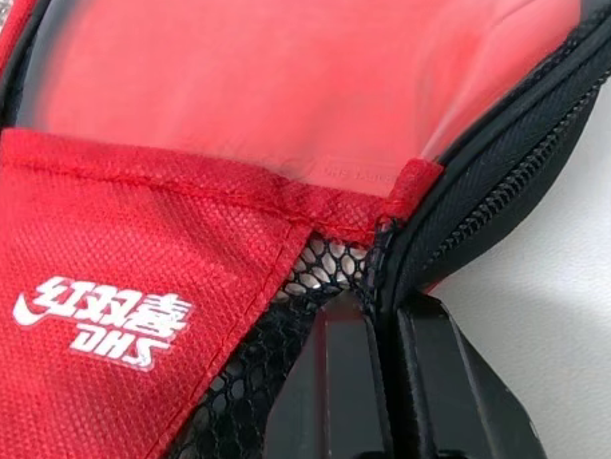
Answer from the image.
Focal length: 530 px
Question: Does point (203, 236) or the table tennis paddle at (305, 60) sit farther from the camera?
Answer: The table tennis paddle at (305, 60).

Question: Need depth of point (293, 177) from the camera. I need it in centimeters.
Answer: 11.8 centimeters.

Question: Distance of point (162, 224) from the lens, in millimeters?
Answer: 114 millimeters.

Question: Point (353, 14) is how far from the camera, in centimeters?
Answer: 13.6 centimeters.

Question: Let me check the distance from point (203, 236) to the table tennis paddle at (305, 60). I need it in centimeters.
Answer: 5.5 centimeters.

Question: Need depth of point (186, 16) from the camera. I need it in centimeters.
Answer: 15.3 centimeters.

